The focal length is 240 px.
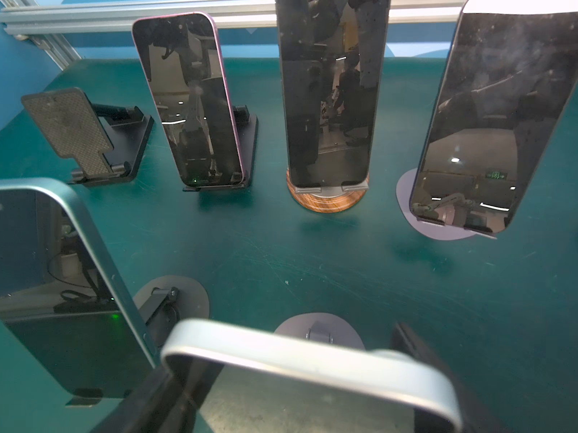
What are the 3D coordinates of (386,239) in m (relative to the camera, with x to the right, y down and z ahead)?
(0.095, 0.020, 0.237)

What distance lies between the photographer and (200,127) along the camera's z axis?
23.4 cm

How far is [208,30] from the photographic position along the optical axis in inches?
7.44

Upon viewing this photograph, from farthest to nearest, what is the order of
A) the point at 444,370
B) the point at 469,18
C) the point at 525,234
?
the point at 525,234, the point at 469,18, the point at 444,370

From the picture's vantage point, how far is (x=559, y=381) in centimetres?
17.5

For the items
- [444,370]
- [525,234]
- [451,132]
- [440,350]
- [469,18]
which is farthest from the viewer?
[525,234]

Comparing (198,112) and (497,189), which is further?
(198,112)

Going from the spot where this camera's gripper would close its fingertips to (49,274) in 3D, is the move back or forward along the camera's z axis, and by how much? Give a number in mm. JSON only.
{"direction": "forward", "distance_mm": 18}

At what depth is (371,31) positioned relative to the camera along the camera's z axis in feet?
0.50

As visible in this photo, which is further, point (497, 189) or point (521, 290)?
point (521, 290)

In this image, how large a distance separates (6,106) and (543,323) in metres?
0.77

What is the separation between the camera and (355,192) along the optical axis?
25.6cm

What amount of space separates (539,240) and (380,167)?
0.15 m

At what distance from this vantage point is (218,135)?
23.8 cm

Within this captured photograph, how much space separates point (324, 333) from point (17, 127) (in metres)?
0.56

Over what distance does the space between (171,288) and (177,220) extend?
76 mm

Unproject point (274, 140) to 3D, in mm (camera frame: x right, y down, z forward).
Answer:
(-18, -94, 316)

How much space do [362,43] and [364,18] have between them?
0.01m

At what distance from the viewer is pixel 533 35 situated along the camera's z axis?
0.439 feet

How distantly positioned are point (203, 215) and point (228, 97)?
122 mm

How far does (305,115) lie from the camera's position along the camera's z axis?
0.19m

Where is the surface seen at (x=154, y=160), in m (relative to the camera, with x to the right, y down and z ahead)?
(-0.180, -0.072, 0.326)

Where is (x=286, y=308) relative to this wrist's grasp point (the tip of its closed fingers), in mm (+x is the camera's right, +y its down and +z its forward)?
(-3, 31, 122)

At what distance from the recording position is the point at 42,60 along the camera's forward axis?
461 millimetres

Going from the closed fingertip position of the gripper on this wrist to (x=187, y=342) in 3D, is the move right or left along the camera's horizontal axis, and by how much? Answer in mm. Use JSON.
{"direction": "left", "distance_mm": 24}

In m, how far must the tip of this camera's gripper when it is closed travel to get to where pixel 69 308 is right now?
0.11

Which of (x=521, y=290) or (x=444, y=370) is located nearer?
(x=444, y=370)
